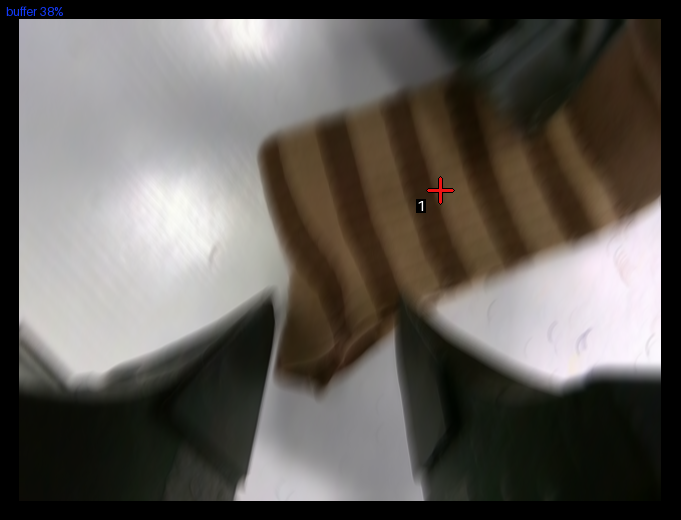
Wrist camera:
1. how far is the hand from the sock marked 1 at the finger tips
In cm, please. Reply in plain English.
Straight-line range from the fingertips to the sock marked 1: 6.0 cm.
